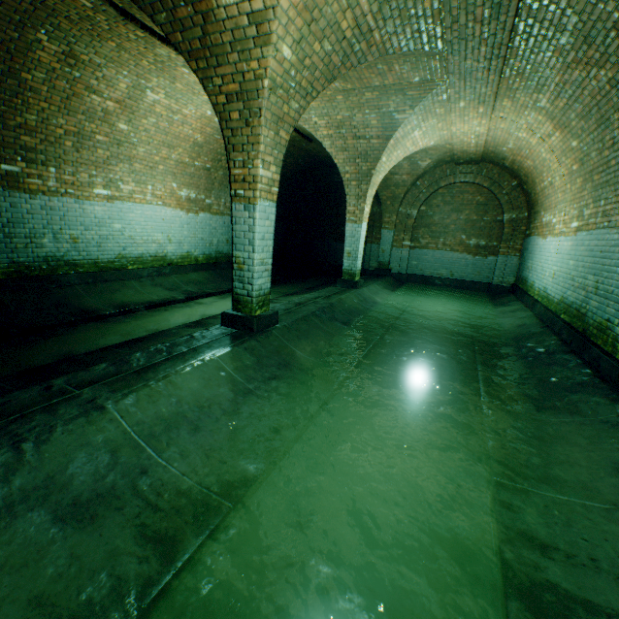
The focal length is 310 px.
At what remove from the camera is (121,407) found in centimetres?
259

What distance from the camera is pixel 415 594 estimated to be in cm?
179

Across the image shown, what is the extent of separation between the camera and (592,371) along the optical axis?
409 centimetres

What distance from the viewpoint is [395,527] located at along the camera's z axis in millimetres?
2198

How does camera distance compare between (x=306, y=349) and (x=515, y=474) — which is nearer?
(x=515, y=474)

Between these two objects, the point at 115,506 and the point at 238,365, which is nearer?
the point at 115,506

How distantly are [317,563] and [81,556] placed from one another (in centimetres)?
133

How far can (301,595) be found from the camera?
1.74 metres

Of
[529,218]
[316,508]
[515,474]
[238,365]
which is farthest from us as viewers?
[529,218]

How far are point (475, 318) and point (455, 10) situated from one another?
626 centimetres

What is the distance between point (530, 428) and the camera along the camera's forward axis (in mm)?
3259

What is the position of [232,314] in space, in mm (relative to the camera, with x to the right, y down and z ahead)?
(-1153, 79, 4632)

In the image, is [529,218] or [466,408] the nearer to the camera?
[466,408]

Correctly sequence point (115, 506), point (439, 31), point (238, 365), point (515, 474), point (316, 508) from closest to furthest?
point (115, 506)
point (316, 508)
point (515, 474)
point (238, 365)
point (439, 31)

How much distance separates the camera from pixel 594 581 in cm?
178

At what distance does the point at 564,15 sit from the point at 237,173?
436 cm

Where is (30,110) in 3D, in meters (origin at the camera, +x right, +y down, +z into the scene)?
(-4.95, -3.53, 5.50)

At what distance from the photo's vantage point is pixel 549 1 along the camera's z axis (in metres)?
3.60

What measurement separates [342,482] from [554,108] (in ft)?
23.3

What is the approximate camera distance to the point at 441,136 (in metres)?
8.51

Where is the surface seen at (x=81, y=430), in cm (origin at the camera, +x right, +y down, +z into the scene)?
(-168, 89, 229)

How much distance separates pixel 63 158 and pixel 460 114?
842 centimetres

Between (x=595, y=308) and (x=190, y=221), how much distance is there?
31.8ft
